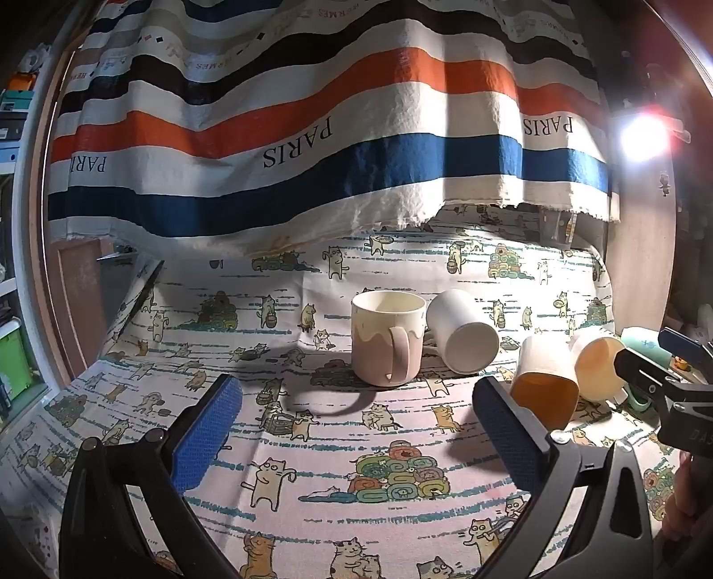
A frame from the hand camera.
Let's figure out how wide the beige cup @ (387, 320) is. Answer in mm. 75 mm
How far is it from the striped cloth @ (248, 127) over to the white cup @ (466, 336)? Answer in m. 0.422 m
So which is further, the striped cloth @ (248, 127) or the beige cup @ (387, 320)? the striped cloth
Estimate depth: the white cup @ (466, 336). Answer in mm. 291 mm
